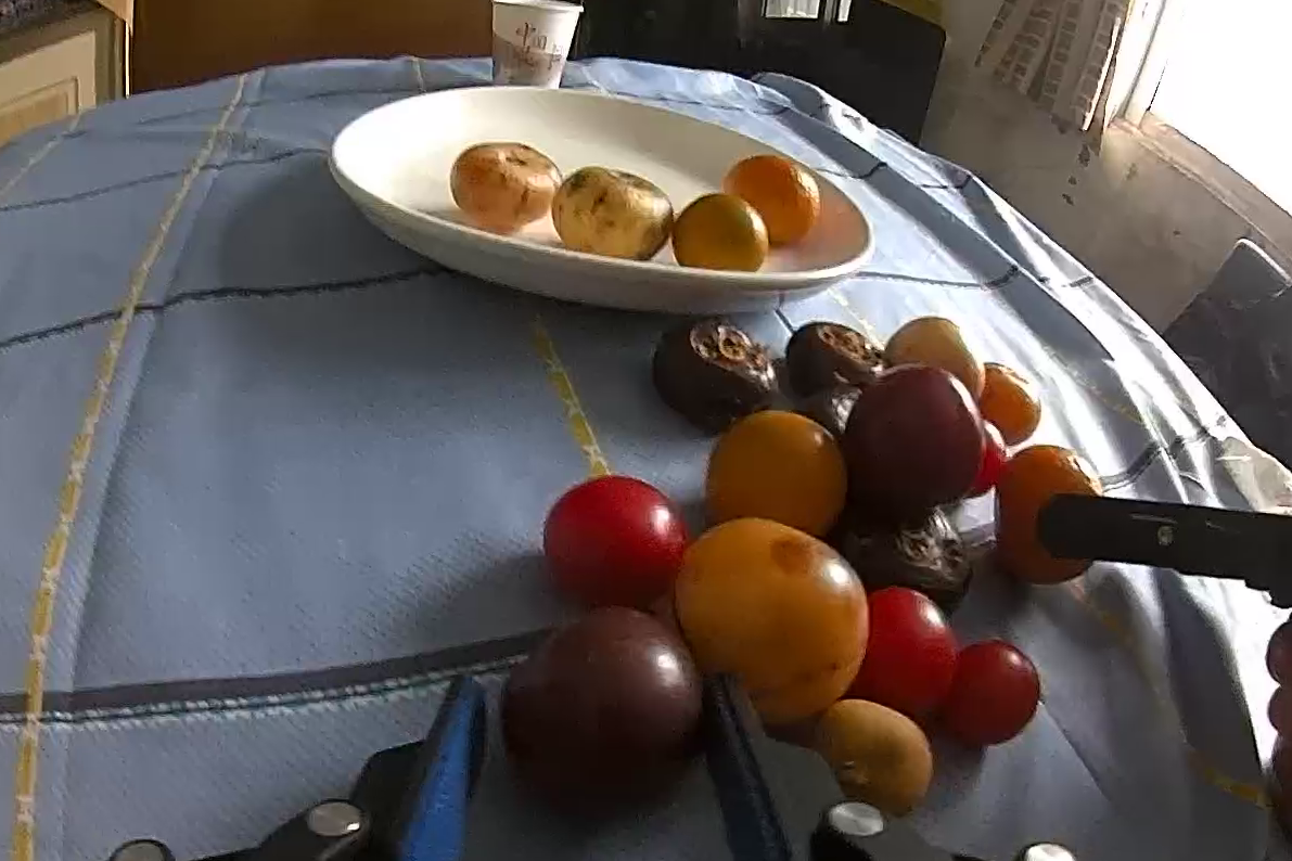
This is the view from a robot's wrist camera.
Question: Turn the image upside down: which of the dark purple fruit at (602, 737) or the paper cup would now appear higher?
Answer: The dark purple fruit.

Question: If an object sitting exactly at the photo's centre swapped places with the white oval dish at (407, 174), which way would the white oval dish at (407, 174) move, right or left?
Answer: Right.

